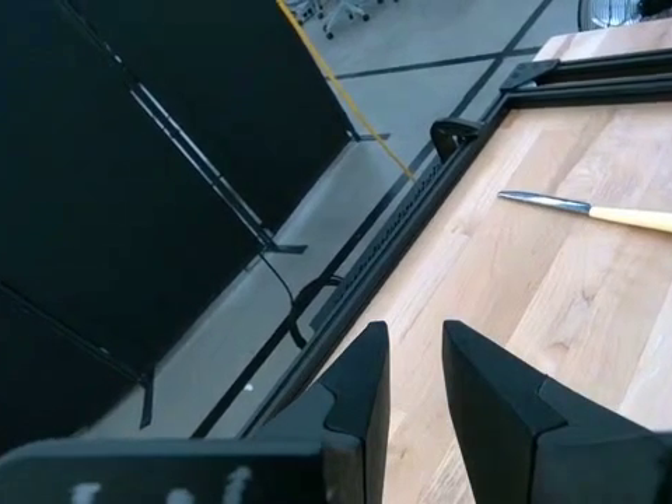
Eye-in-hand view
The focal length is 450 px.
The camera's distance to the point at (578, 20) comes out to 1.65 m.
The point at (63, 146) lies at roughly 1.77 m from the camera.
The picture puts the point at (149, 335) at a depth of 2.16 m.
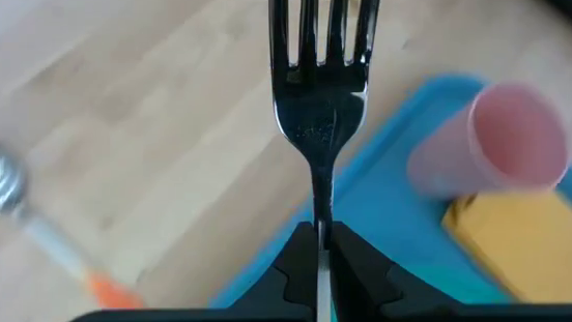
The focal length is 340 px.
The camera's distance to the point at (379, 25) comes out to 0.37 m.
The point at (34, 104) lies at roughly 0.29 m from the camera.
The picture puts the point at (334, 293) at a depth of 0.09 m.
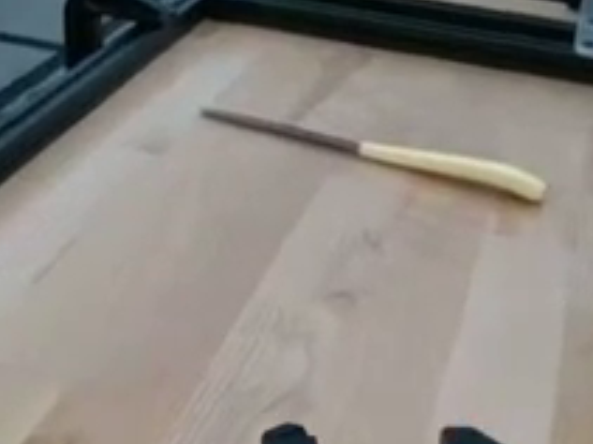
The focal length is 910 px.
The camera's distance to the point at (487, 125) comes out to 0.60 m.
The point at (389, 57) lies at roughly 0.68 m from the camera.
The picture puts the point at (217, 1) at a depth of 0.72 m.
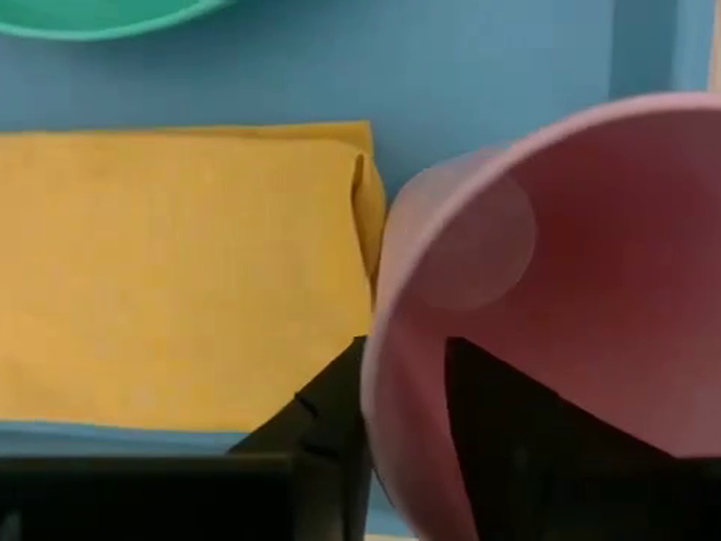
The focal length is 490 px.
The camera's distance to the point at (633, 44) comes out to 0.16 m.
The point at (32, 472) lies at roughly 0.03 m from the camera.
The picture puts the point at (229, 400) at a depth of 0.19 m.
